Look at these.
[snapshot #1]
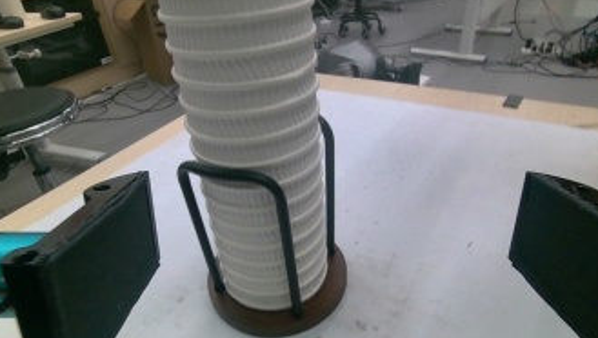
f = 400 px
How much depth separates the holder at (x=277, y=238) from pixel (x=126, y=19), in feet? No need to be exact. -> 7 ft
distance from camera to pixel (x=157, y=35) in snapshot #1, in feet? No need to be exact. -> 8 ft
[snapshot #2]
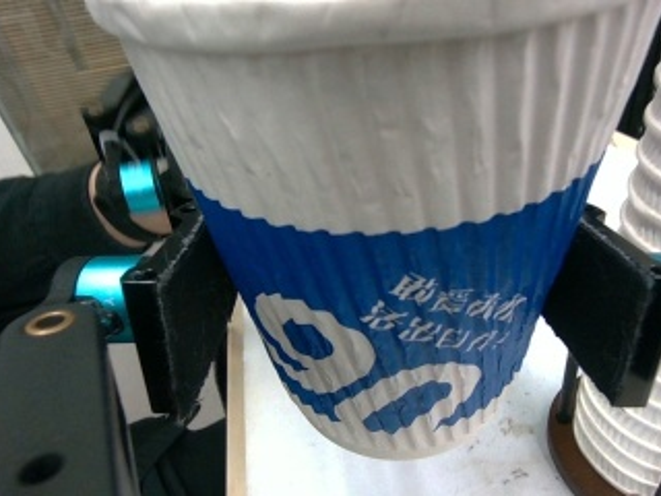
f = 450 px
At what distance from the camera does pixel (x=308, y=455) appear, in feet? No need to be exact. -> 1 ft
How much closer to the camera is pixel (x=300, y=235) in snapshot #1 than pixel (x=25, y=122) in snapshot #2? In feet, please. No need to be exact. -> 7 ft
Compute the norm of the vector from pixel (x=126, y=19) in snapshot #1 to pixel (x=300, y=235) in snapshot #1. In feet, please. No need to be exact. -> 9 ft
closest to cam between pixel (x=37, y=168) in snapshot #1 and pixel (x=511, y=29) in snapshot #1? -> pixel (x=37, y=168) in snapshot #1
